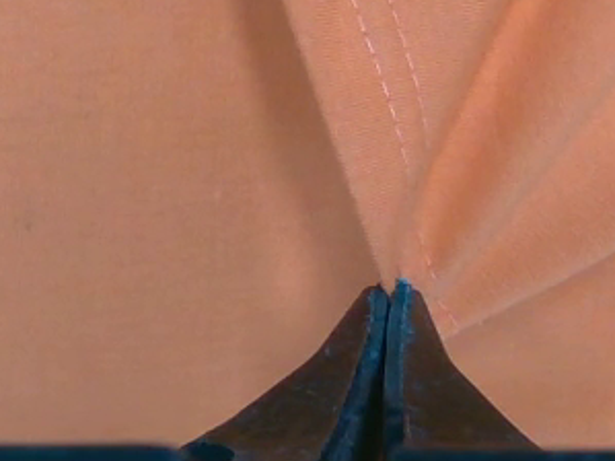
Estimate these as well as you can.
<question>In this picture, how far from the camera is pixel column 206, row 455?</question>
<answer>The depth is 77mm.</answer>
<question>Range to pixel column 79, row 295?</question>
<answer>I'd estimate 179mm.</answer>
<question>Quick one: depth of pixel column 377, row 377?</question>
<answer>102mm.</answer>
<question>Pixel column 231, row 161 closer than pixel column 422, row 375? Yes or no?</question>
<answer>No.</answer>
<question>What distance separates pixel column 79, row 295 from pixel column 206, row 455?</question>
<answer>109mm</answer>
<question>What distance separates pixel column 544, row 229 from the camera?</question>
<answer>Close to 171mm.</answer>
